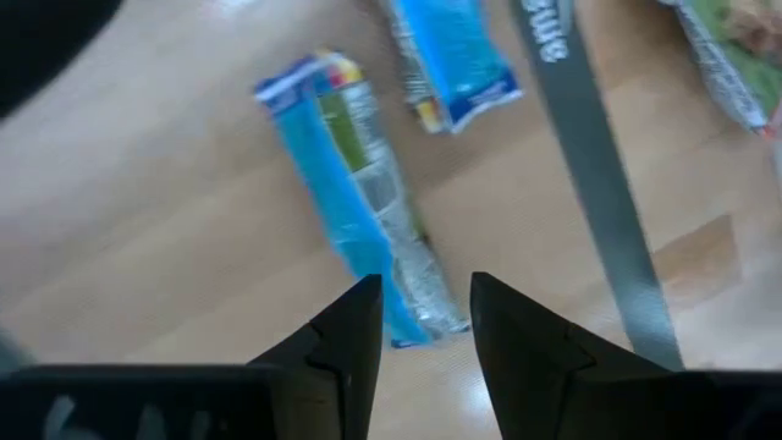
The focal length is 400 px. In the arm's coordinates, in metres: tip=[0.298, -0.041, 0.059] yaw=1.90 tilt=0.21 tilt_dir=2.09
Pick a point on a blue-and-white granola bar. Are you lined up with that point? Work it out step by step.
Blue-and-white granola bar: pixel (356, 194)
Spot straight below the gripper: (394, 234)
Error right in the picture ~ -0.014 m
Error up in the picture ~ 0.017 m
Picture right, in the arm's axes = (cos(yaw), sin(yaw)) = (cos(1.90), sin(1.90)) = (-0.323, 0.946)
Picture up, in the arm's axes = (-sin(yaw), cos(yaw)) = (-0.946, -0.323)
Move = error right * picture right + error up * picture up = -0.014 * (-0.323, 0.946) + 0.017 * (-0.946, -0.323) = (-0.012, -0.019) m
Target = tip + move = (0.298, -0.041) + (-0.012, -0.019) = (0.286, -0.060) m
Length of the move = sqrt((-0.012)**2 + (-0.019)**2) = 0.022 m
Lined up (within 0.02 m)? 0.022 >= 0.02, so no
